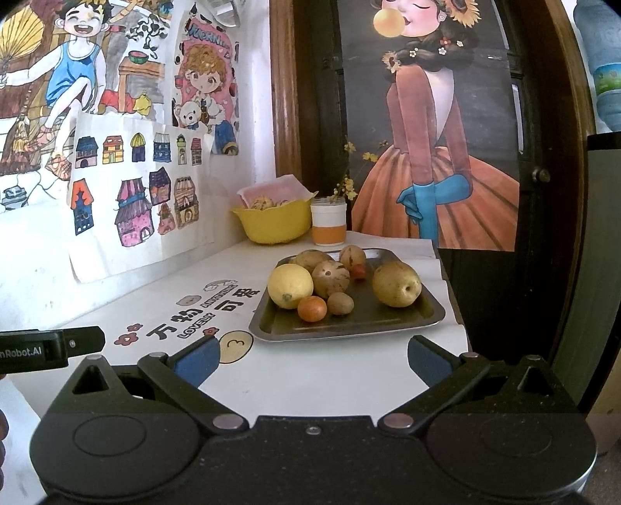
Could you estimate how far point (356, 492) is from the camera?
Maybe 36 millimetres.

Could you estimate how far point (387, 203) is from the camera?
Maybe 941 millimetres.

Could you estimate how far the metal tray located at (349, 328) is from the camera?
Maybe 282 millimetres.

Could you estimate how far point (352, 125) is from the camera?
Maybe 890 millimetres.

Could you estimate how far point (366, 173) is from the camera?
Maybe 931 millimetres.

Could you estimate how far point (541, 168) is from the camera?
Maybe 704 millimetres.

